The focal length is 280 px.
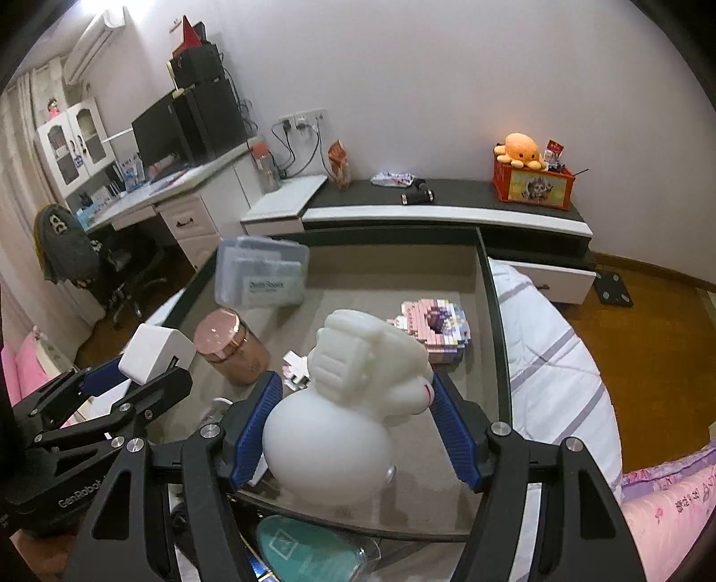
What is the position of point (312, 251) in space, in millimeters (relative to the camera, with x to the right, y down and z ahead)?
(-42, -56, 278)

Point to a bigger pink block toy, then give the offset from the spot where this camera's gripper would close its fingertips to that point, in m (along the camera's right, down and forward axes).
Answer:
[433,331], offset (0.058, -0.019, 0.065)

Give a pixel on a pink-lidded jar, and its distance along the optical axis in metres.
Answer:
(232, 349), 0.192 metres

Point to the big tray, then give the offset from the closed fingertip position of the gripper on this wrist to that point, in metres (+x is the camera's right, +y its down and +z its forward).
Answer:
[487,286], offset (0.099, -0.051, 0.059)

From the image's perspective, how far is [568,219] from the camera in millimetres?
793

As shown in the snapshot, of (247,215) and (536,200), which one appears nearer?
(536,200)

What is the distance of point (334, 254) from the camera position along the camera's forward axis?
27.5 cm

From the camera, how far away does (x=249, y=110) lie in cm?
105.5

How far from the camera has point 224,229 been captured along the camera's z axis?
1.05 metres

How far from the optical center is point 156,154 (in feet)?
3.72

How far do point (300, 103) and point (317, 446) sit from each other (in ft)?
4.50

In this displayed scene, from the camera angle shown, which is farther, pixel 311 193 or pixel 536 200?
pixel 311 193

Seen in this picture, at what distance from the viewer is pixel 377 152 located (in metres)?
1.13

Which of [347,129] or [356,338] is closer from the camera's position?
[356,338]

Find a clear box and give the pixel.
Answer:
[263, 273]

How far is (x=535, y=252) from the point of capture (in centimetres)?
85.6

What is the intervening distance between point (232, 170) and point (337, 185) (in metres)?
0.50

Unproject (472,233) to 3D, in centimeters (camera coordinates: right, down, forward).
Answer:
(10.7, -6.6, 22.4)

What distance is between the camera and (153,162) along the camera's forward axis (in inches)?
46.42

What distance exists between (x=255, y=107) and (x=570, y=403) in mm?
1526

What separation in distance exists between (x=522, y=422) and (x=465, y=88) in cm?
121.3

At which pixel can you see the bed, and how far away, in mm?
(550,358), 179 mm
